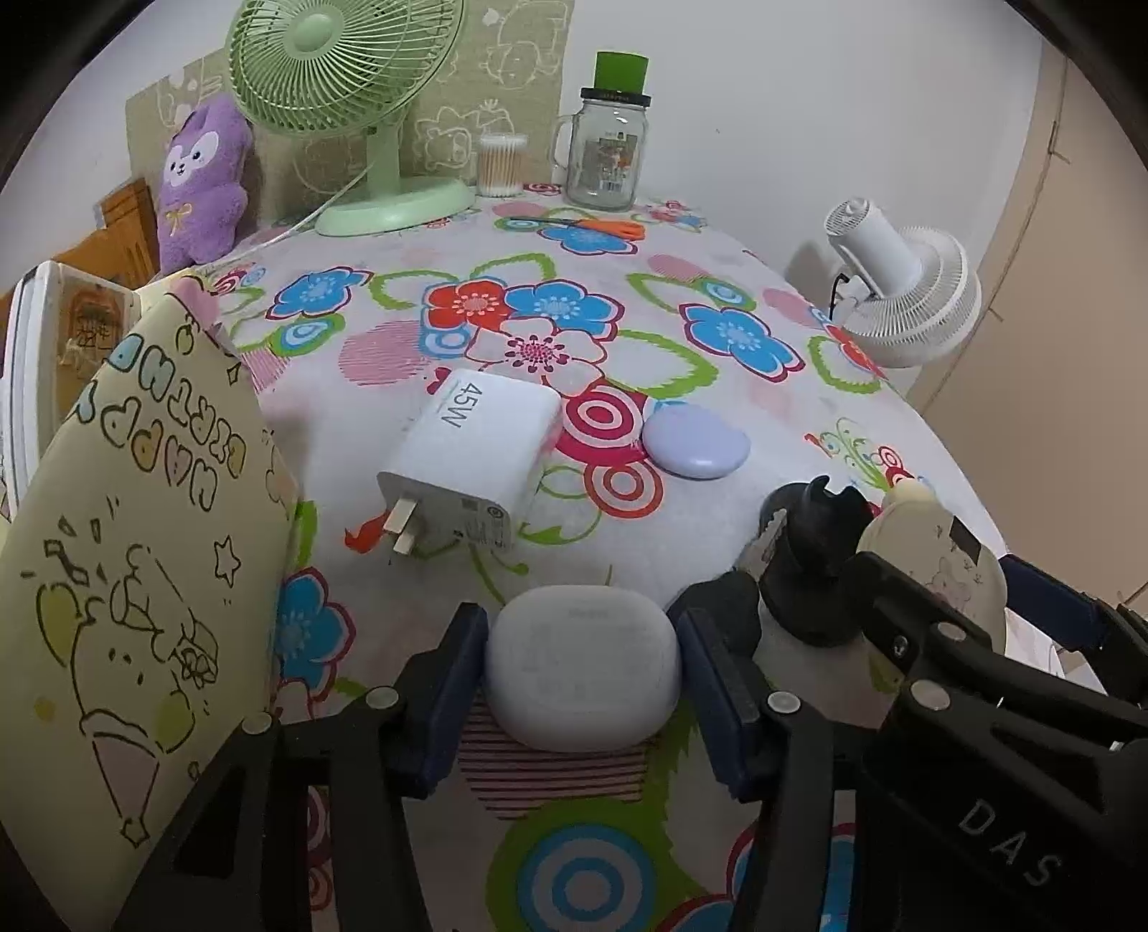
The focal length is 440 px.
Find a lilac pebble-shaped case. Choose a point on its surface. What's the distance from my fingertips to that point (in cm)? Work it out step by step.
Where the fingertips would meet: at (577, 615), depth ≈ 13.1 cm
Lilac pebble-shaped case: at (694, 437), depth ≈ 17.5 cm
Ahead = object depth − fingertip depth = 17.5 − 13.1 = 4.4 cm
Right of the fingertips ≈ 4.8 cm
Down from the fingertips ≈ -6.1 cm
Total distance = √(ahead² + right² + down²) = √(4.4² + 4.8² + (-6.1)²) = 8.9 cm
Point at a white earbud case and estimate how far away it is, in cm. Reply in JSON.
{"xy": [583, 662], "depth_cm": 10.2}
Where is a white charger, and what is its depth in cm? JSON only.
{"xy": [476, 459], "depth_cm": 13.2}
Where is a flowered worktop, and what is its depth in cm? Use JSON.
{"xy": [717, 302], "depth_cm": 27.8}
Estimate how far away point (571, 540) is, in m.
0.149
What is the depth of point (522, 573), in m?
0.140
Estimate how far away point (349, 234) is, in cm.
31.7
